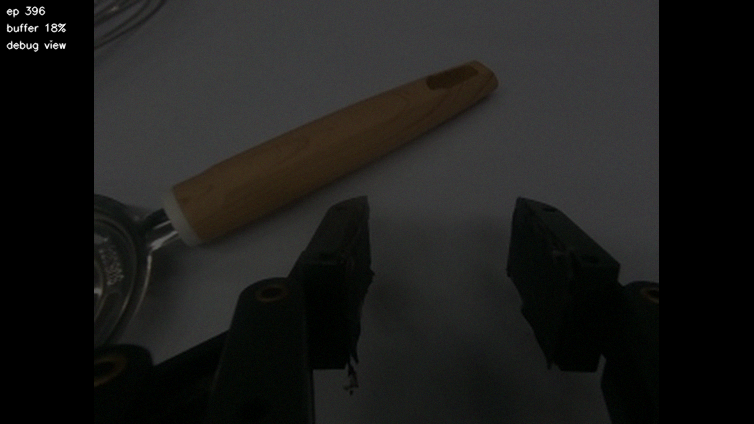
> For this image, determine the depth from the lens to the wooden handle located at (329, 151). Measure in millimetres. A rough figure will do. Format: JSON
{"result_mm": 132}
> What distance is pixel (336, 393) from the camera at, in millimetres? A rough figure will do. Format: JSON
{"result_mm": 106}
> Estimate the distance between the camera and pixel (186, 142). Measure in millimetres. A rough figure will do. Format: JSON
{"result_mm": 157}
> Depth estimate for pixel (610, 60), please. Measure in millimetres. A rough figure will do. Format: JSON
{"result_mm": 165}
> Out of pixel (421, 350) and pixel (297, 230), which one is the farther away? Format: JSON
{"result": "pixel (297, 230)"}
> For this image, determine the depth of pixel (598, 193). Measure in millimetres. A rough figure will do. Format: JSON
{"result_mm": 132}
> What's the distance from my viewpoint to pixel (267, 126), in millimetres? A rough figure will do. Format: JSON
{"result_mm": 158}
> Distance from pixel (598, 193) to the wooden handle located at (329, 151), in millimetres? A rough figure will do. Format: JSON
{"result_mm": 96}
